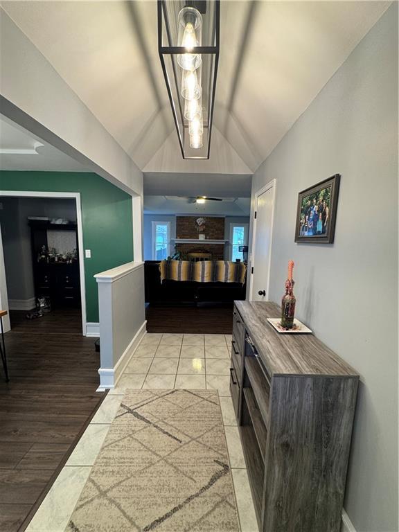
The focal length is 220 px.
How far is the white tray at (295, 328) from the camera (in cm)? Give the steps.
Edge pixels: (266, 318), (311, 333)
Physical size ~ 28.8 cm
Apparent size = sqrt((311 - 266)**2 + (333 - 318)**2) = 47 px
Depth = focal length * physical size / apparent size = 220 * 28.8 / 47 = 134.8 cm
